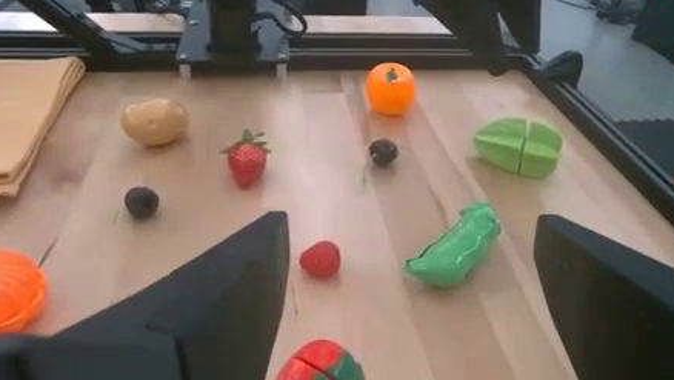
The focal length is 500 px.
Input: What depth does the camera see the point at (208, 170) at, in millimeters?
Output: Approx. 432 mm.
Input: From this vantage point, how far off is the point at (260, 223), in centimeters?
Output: Approx. 10.0 cm.
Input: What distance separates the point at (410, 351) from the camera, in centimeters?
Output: Approx. 30.1 cm.
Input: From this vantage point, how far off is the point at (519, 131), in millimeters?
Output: Approx. 441 mm.
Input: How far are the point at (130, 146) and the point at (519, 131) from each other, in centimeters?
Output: Approx. 35.1 cm.
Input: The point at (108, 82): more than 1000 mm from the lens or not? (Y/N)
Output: N.
